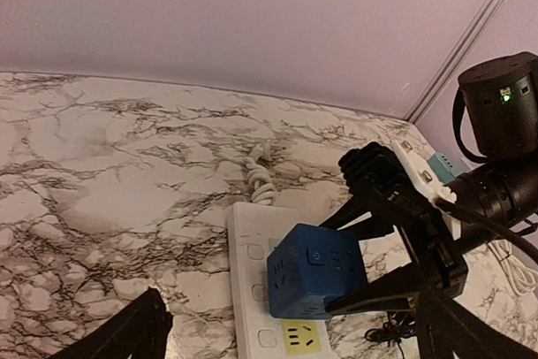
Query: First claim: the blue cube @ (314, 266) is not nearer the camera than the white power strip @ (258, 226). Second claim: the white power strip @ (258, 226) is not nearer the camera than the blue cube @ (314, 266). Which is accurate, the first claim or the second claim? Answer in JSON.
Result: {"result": "the second claim"}
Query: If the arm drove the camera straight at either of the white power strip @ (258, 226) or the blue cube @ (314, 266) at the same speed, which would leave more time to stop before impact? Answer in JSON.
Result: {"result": "the white power strip"}
